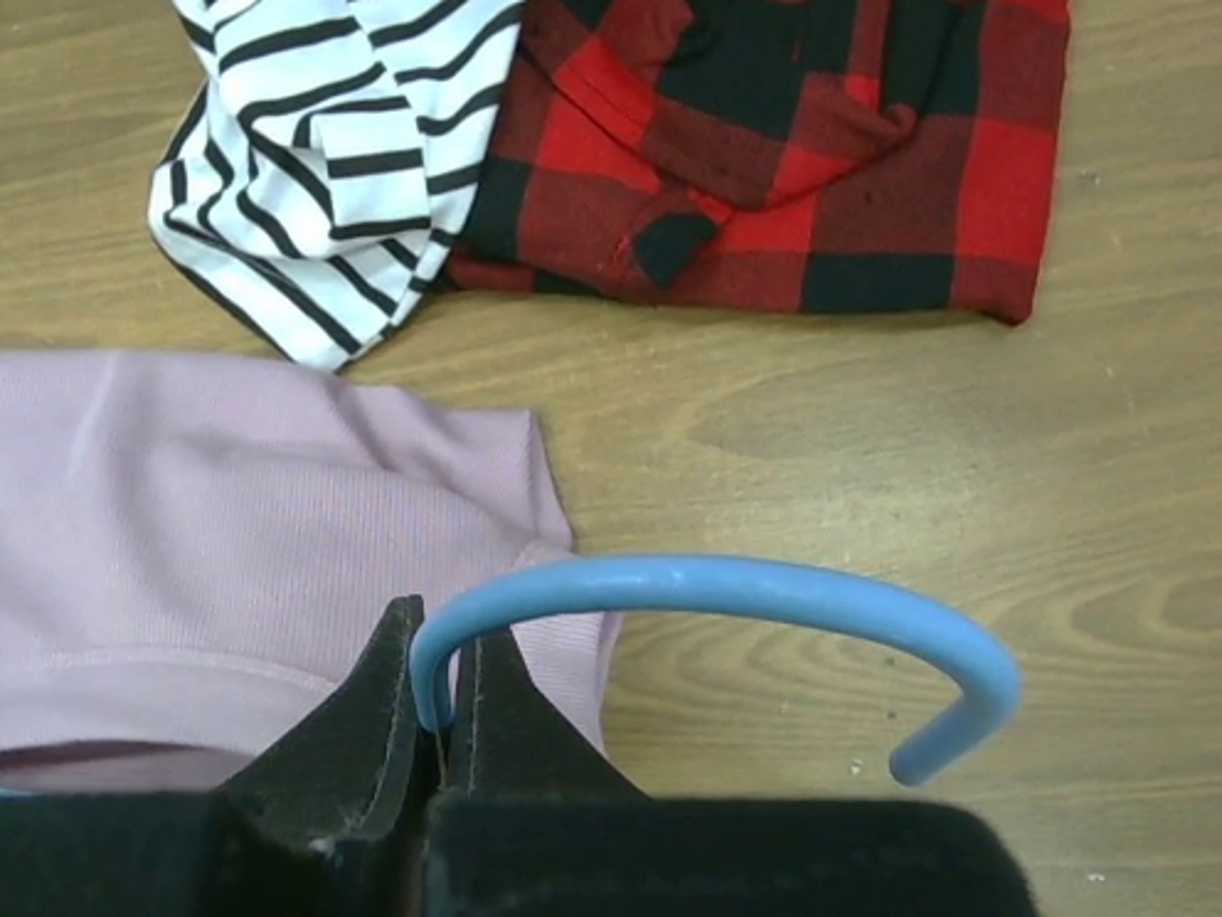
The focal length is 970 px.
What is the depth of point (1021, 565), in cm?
26.9
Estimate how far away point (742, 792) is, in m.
0.27
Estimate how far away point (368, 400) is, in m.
0.29
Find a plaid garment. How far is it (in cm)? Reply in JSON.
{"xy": [735, 126], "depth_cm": 27.4}
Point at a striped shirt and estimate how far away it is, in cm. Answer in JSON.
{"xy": [351, 28], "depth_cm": 28.3}
